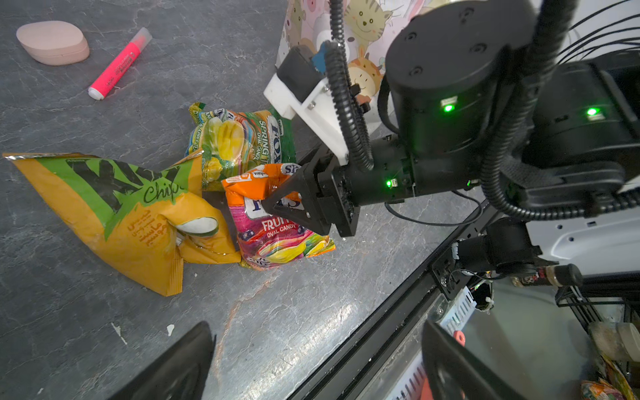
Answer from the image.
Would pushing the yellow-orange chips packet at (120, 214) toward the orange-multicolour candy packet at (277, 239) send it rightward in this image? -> yes
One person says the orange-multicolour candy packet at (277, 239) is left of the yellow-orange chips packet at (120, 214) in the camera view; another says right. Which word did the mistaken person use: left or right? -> left
